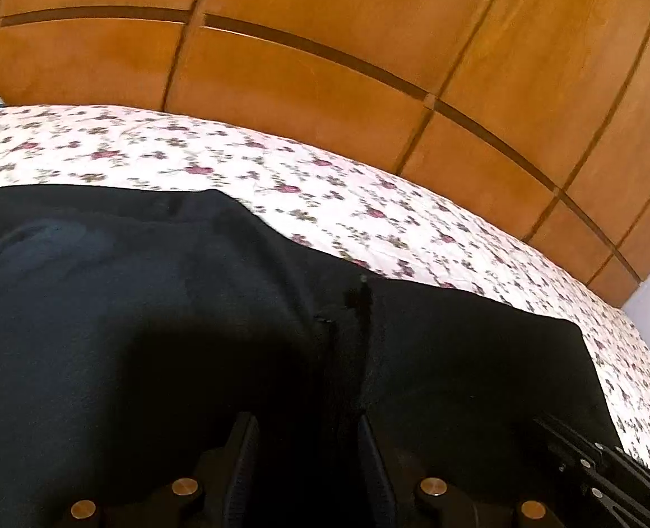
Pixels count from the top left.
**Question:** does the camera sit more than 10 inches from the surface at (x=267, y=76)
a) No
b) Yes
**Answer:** b

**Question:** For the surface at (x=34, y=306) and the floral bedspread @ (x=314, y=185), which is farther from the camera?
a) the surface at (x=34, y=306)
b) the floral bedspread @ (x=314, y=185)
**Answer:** b

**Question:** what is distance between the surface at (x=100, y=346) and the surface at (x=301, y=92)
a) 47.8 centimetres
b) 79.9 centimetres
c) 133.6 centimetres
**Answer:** a

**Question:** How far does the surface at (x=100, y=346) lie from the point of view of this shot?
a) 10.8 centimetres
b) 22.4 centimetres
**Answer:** a

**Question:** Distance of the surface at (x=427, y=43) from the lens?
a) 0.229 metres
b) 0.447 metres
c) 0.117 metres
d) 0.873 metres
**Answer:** b

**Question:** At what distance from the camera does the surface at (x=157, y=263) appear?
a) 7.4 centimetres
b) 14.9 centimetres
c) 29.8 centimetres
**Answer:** b

